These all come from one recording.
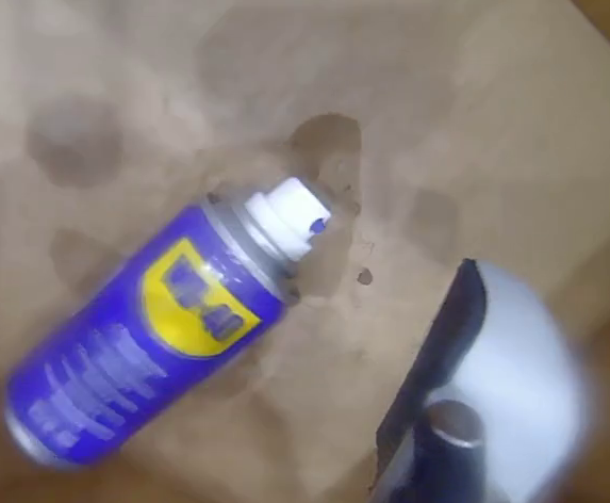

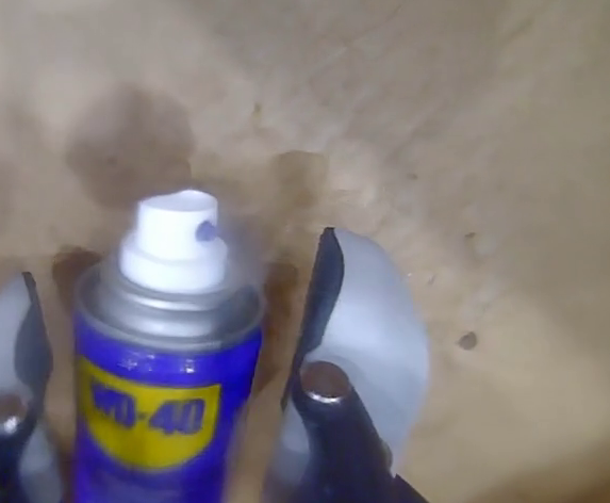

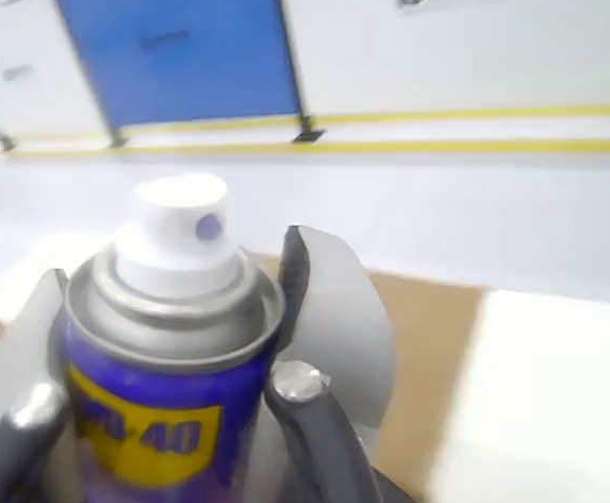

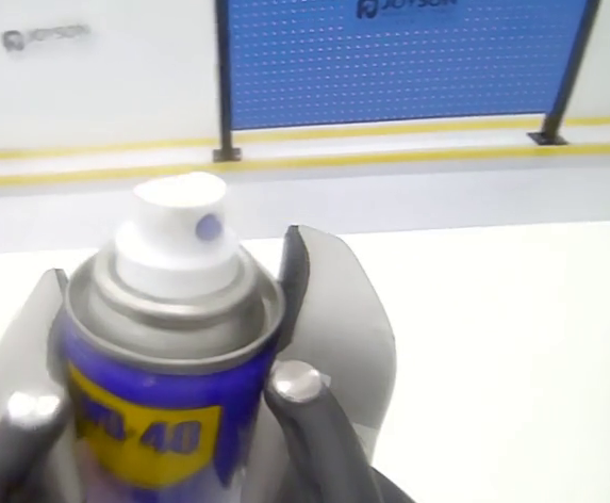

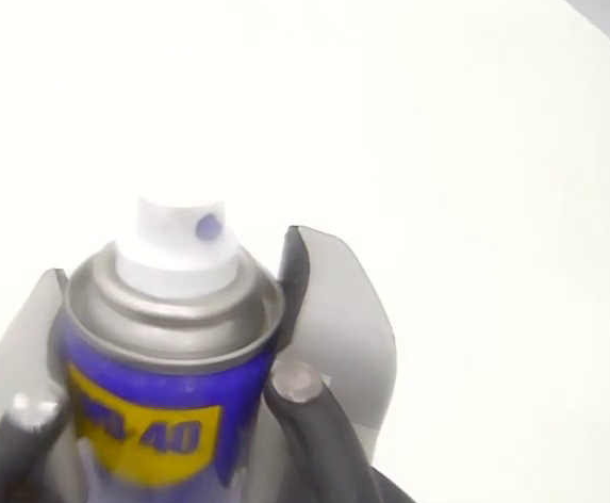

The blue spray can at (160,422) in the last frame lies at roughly 0.09 m from the camera.
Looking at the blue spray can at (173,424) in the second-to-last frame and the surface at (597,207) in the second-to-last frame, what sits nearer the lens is the blue spray can at (173,424) in the second-to-last frame.
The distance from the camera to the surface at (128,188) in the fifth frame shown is 0.26 m.
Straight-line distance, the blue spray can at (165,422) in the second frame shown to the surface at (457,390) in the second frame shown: 0.11 m.
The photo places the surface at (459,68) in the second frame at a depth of 0.13 m.
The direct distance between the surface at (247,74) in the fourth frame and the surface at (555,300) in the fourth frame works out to 2.05 m.
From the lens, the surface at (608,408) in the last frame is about 0.25 m away.
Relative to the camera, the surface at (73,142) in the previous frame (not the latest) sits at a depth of 2.43 m.
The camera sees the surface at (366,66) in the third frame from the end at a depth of 2.55 m.
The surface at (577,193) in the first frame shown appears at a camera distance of 0.19 m.
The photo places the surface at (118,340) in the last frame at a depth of 0.08 m.
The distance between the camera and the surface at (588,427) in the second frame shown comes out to 0.18 m.
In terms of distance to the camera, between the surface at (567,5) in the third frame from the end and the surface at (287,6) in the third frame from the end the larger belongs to the surface at (287,6) in the third frame from the end.
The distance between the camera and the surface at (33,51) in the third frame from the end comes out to 3.28 m.
